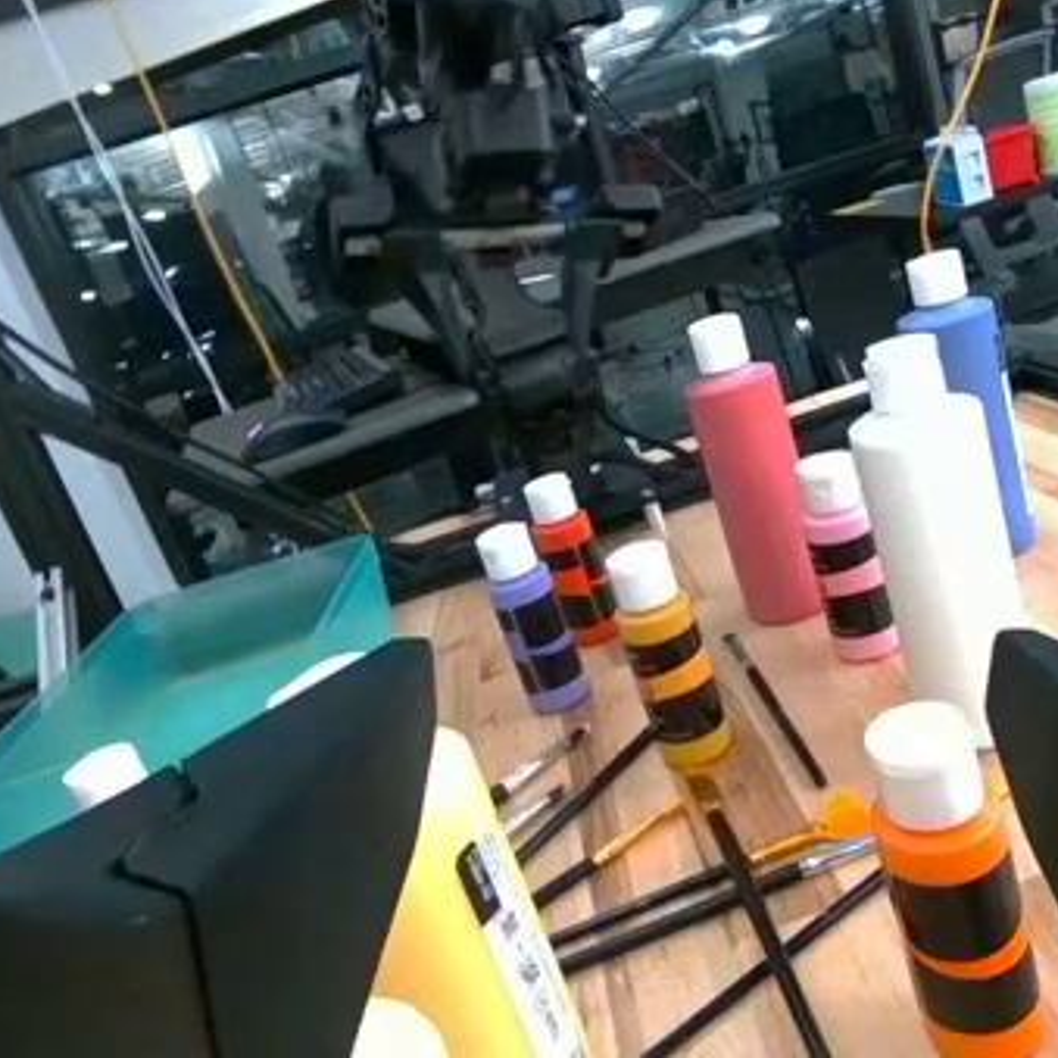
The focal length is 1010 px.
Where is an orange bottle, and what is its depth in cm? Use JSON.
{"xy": [937, 813], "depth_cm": 24.7}
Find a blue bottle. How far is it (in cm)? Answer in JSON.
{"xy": [978, 326], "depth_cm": 50.7}
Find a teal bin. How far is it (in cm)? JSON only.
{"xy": [173, 678], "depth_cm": 73.4}
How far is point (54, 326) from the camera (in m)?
3.373
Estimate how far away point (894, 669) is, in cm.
47.6
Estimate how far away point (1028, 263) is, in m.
3.524
